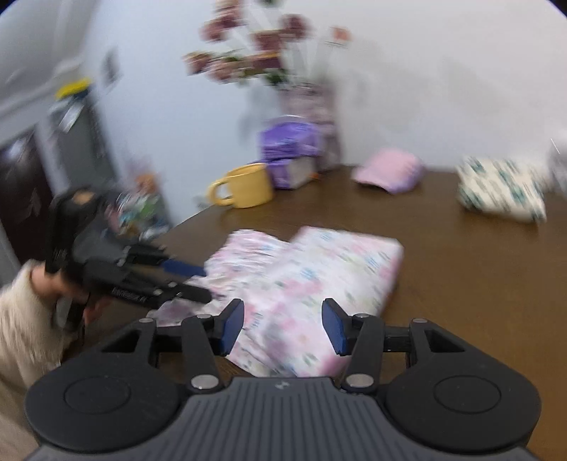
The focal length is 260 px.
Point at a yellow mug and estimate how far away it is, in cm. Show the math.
Location: (248, 183)
Edge pixels: (208, 198), (269, 179)
Size in the image = sqrt((269 - 208)**2 + (198 - 179)**2) = 64 px
Real size ~ 14.7 cm
Depth = focal length * real size / size in the image = 260 * 14.7 / 64 = 59.7 cm
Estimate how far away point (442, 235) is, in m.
0.322
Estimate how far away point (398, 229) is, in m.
0.362
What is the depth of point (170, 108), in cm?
124.6
